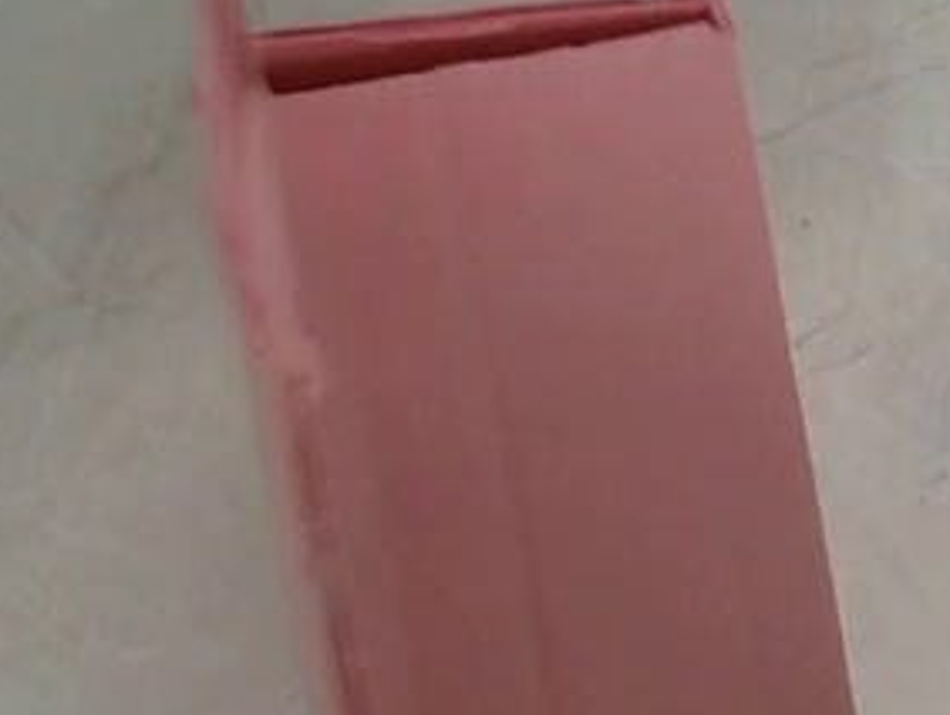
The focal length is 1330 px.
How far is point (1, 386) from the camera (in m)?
0.196
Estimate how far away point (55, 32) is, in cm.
19.8
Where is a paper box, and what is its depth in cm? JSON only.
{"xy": [557, 639], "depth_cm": 9.6}
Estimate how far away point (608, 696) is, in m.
0.097
